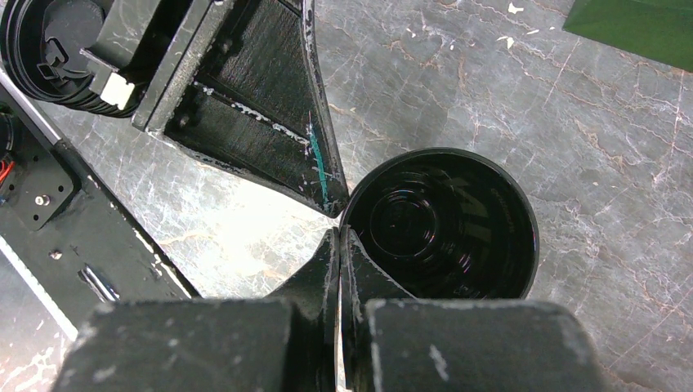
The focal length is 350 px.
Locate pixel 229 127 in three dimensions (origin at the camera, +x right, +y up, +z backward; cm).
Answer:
(-4.3, 2.6, -13.2)

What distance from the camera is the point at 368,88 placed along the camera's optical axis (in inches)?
11.22

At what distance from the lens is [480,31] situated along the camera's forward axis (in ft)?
0.880

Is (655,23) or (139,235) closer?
(655,23)

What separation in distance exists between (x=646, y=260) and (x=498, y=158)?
0.126m

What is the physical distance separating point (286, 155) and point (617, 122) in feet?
0.819

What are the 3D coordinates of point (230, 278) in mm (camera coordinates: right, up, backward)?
(-101, -72, -312)

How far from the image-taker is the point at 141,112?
113mm

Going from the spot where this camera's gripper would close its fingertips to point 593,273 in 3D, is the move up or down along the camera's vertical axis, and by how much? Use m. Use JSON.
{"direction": "down", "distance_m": 0.039}

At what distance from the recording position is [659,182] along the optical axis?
24.9 centimetres

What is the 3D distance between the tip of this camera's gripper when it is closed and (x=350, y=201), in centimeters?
2.0

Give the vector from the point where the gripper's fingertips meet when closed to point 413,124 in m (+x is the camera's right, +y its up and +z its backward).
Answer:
(0.056, 0.074, -0.130)

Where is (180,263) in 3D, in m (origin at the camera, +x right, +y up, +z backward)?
(-0.150, -0.060, -0.321)

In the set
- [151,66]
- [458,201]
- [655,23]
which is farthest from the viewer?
[655,23]

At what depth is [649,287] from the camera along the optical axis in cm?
25.2

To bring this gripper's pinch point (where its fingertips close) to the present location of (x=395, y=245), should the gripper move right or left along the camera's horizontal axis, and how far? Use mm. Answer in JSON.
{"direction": "right", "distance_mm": 36}

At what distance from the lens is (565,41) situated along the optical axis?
258mm

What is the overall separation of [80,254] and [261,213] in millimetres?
189

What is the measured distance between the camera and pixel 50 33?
0.261 metres

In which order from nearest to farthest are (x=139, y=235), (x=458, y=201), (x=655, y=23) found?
1. (x=458, y=201)
2. (x=655, y=23)
3. (x=139, y=235)

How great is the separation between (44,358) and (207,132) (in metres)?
0.374

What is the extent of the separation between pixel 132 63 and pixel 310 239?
0.208m

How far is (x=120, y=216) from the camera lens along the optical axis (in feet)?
1.082

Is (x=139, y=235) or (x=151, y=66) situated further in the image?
(x=139, y=235)

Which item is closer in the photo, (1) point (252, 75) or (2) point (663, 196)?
(1) point (252, 75)

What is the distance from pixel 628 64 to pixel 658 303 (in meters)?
0.173

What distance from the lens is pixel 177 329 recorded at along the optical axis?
32 mm
